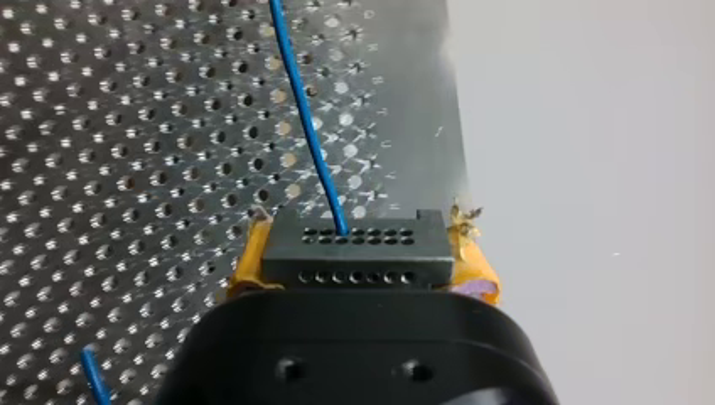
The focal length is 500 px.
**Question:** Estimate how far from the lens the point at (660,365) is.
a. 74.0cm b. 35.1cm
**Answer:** b.

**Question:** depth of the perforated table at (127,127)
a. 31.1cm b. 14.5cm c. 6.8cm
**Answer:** a.

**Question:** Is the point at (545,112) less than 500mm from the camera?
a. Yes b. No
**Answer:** a.

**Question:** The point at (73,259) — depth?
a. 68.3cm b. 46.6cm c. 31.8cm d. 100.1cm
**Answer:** c.

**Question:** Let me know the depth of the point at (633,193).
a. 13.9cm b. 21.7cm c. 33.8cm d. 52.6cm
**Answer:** c.

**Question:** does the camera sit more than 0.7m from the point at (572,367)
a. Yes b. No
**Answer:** b.

